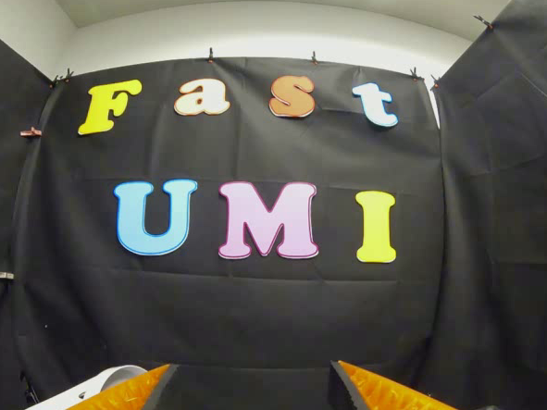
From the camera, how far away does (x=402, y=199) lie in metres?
1.16

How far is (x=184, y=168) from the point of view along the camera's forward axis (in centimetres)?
110.2

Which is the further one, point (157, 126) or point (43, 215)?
point (157, 126)

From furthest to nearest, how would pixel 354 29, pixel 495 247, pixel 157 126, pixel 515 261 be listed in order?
pixel 354 29
pixel 157 126
pixel 495 247
pixel 515 261

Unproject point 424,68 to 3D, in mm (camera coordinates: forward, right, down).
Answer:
(1574, 953, -1034)

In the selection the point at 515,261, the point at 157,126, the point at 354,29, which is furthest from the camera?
the point at 354,29

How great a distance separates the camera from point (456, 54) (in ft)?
5.20

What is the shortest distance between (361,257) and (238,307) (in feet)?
1.56

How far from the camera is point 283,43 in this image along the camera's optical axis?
1534 mm

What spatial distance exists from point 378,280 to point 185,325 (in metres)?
0.69

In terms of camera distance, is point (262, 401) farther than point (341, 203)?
No

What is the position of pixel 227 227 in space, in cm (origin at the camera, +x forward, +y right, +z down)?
(102.0, -15.7, 8.5)

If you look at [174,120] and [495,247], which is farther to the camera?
[174,120]

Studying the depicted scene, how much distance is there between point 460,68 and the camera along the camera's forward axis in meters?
1.20

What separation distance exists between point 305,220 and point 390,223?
0.34 m

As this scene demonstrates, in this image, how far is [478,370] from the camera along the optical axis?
710 millimetres

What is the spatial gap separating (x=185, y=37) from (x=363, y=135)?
1232 mm

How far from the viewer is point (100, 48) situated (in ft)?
4.80

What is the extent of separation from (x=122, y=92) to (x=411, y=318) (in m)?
1.70

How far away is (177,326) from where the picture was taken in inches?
34.53

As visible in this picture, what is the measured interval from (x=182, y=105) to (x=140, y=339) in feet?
3.60

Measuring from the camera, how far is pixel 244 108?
127.0 centimetres

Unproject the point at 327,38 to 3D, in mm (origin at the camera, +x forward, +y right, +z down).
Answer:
(1593, 341, -1196)
